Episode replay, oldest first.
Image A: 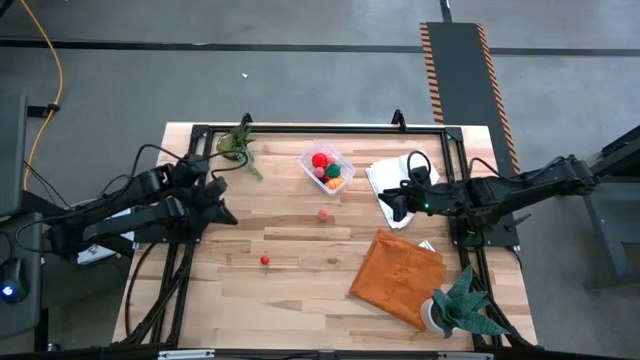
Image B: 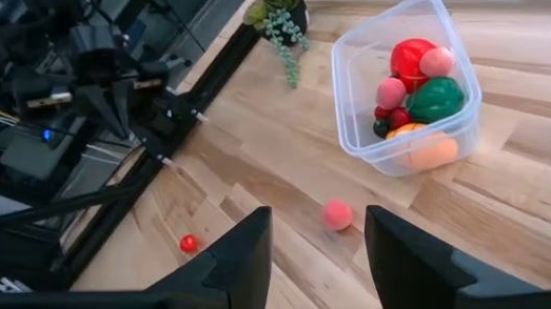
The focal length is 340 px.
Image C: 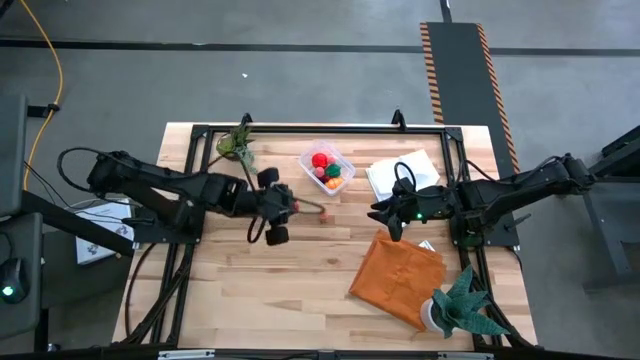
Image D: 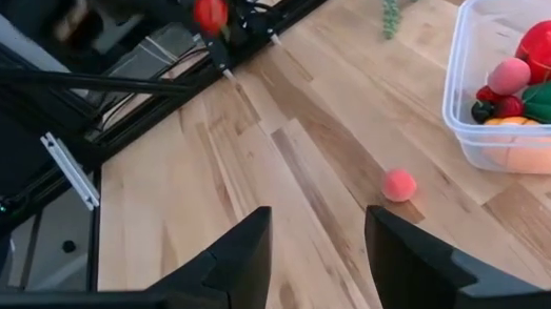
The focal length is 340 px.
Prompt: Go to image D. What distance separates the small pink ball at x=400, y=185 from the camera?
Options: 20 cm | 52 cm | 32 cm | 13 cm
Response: 32 cm

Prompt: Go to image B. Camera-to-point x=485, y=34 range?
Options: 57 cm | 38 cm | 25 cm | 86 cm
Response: 38 cm

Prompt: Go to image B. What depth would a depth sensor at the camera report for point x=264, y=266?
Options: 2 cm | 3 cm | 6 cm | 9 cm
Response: 9 cm

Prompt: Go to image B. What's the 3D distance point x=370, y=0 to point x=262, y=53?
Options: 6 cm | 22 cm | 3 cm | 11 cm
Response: 22 cm

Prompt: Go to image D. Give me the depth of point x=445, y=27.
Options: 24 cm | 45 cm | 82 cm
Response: 45 cm

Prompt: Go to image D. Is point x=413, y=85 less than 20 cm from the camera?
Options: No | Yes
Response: No

